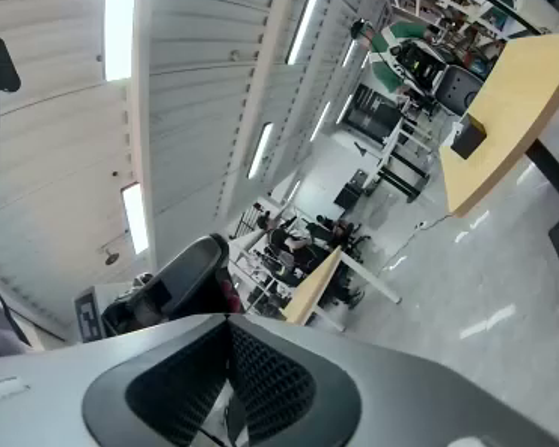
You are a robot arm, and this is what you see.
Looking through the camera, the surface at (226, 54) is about 2.18m away.
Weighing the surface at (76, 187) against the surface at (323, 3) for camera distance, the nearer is the surface at (76, 187).
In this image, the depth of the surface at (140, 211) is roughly 2.08m.
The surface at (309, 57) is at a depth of 3.90m.
